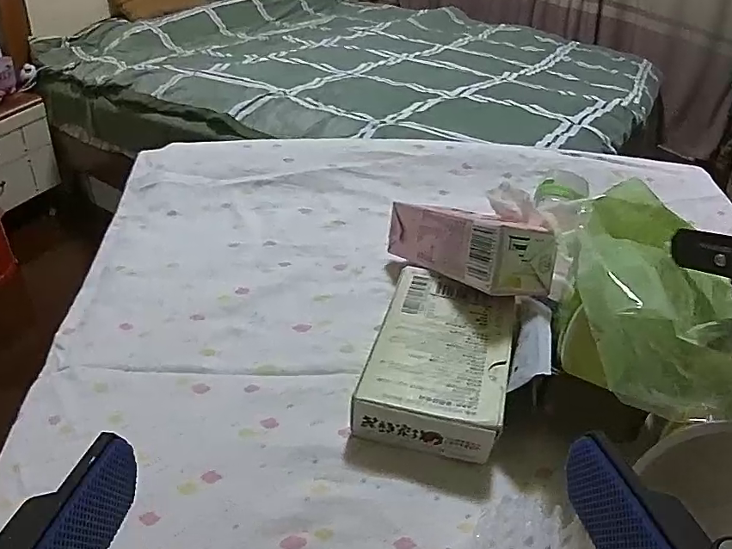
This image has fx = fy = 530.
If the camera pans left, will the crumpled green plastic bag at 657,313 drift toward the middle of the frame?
No
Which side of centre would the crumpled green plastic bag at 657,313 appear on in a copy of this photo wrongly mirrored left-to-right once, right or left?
Left
